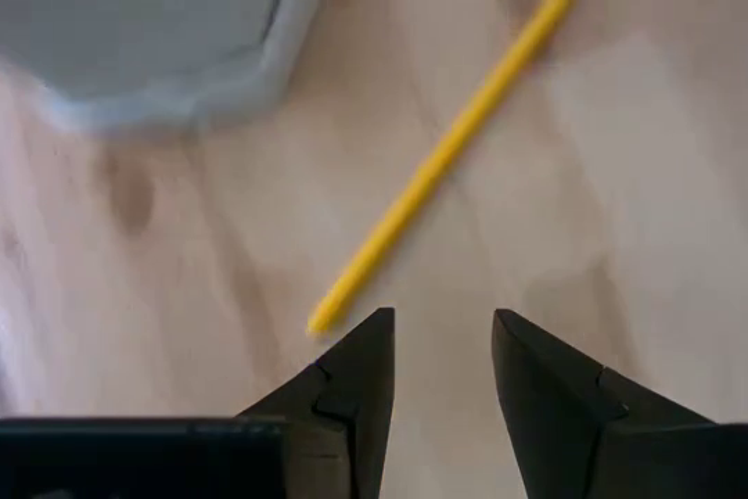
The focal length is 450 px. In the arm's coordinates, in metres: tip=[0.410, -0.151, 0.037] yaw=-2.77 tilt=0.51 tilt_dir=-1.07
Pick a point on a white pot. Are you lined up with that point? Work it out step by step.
White pot: at (158, 56)
Where the gripper would land: (450, 330)
Gap right in the picture ≈ -0.080 m
Gap up in the picture ≈ 0.077 m
Picture right, in the arm's axes = (cos(yaw), sin(yaw)) = (cos(-2.77), sin(-2.77)) = (-0.932, -0.363)
Picture up, in the arm's axes = (-sin(yaw), cos(yaw)) = (0.363, -0.932)
Move = gap right × picture right + gap up × picture up = -0.080 × (-0.932, -0.363) + 0.077 × (0.363, -0.932) = (0.103, -0.043) m
Target = tip + move = (0.410, -0.151) + (0.103, -0.043) = (0.513, -0.194) m
Distance to move = √(0.103² + (-0.043)²) = 0.112 m
Lined up (within 0.02 m)? 0.112 ≥ 0.02, so no
